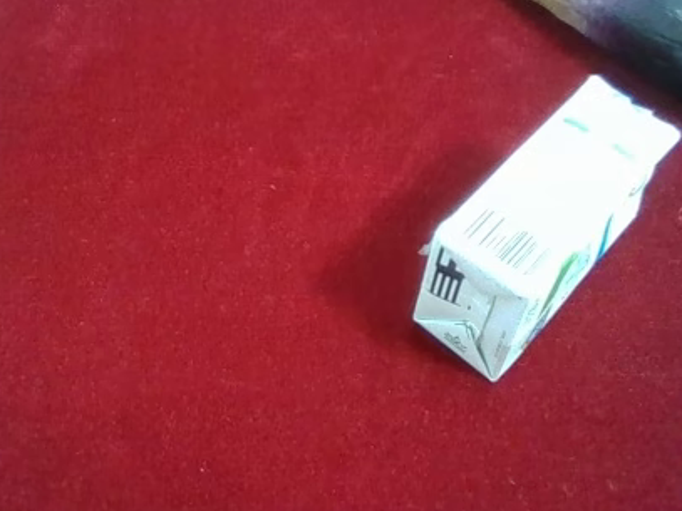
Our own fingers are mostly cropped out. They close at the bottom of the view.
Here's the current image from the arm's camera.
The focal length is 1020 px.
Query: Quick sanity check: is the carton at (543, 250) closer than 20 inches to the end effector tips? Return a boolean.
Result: true
